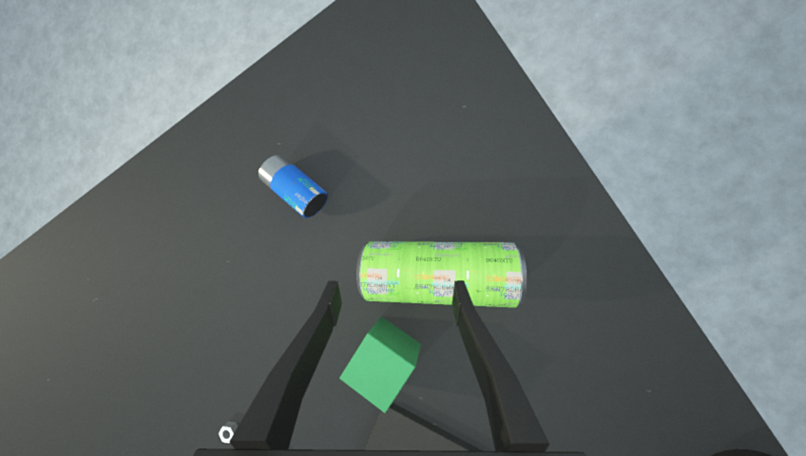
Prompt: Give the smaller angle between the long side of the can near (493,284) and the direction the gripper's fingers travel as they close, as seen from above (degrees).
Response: 0 deg

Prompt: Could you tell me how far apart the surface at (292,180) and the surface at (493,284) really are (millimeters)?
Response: 201 mm

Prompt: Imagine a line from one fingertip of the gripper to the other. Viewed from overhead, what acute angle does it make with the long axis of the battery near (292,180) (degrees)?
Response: 39 deg

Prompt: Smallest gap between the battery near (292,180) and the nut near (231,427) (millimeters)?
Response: 240 mm

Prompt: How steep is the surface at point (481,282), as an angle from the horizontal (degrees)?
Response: 7 deg

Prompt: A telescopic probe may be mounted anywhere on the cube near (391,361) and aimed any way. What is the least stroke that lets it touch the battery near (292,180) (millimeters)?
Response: 122 mm

